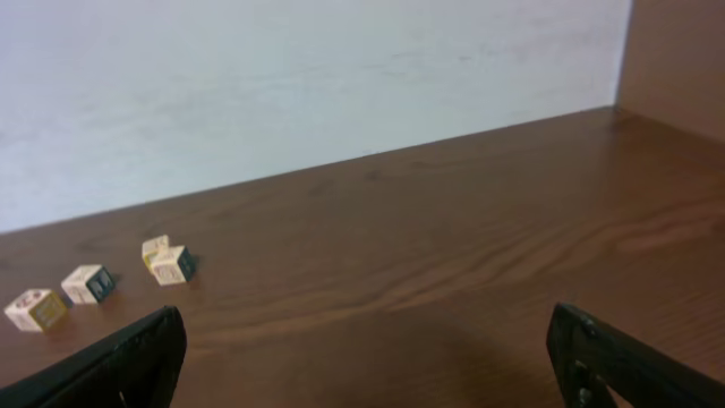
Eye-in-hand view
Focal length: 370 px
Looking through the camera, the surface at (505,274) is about 34.2 cm away.
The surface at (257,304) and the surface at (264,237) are 11.7 cm apart.
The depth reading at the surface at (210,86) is 52.0 cm.
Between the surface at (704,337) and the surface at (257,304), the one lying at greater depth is the surface at (257,304).
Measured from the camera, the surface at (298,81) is 53.6 cm away.
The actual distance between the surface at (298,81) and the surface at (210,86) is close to 12.5 cm.
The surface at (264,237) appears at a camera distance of 46.1 cm.
